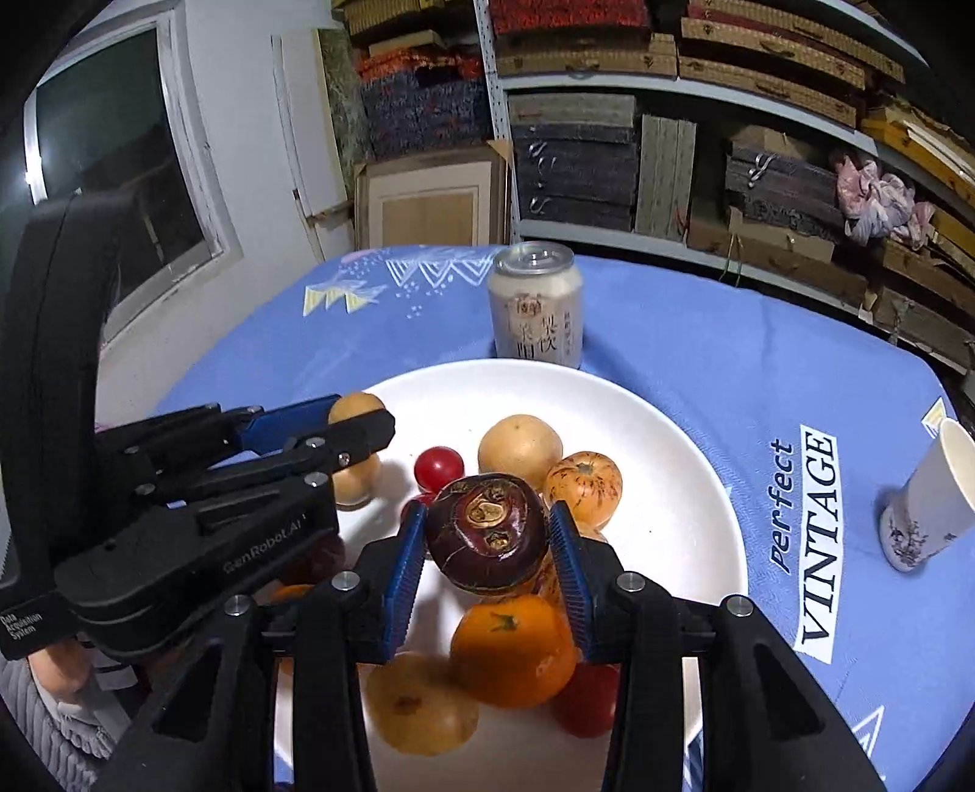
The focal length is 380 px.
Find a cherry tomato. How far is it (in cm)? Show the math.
Position in the image: (438, 466)
Opposite edges: (416, 481), (458, 454)
Apparent size = sqrt((458 - 416)**2 + (481 - 454)**2) = 50 px
Real size ~ 2.7 cm
Distance from the camera = focal length * real size / apparent size = 380 * 2.7 / 50 = 20.5 cm
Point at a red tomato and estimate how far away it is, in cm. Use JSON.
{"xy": [584, 708], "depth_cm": 10.0}
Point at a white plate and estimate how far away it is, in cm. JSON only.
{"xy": [671, 529], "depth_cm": 16.5}
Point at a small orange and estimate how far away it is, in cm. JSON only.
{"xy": [512, 653], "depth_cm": 10.2}
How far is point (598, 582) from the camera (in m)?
0.08
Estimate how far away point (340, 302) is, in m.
0.40
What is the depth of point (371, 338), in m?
0.34
